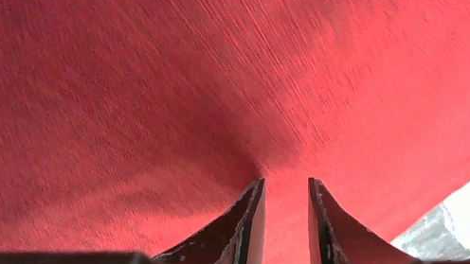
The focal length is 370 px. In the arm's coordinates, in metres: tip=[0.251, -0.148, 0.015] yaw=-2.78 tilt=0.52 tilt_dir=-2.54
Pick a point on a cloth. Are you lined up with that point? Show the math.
Cloth: pixel (173, 57)
Where the gripper would land: (277, 177)
Error right in the image ≈ -0.030 m
Error up in the image ≈ 0.066 m
Image right, in the arm's axes = (cos(yaw), sin(yaw)) = (cos(-2.78), sin(-2.78)) = (-0.935, -0.354)
Image up, in the arm's axes = (-sin(yaw), cos(yaw)) = (0.354, -0.935)
Move = error right × image right + error up × image up = -0.030 × (-0.935, -0.354) + 0.066 × (0.354, -0.935) = (0.051, -0.051) m
Target = tip + move = (0.251, -0.148) + (0.051, -0.051) = (0.302, -0.199) m
Distance to move = √(0.051² + (-0.051)²) = 0.072 m
Lined up (within 0.02 m)? 0.072 ≥ 0.02, so no
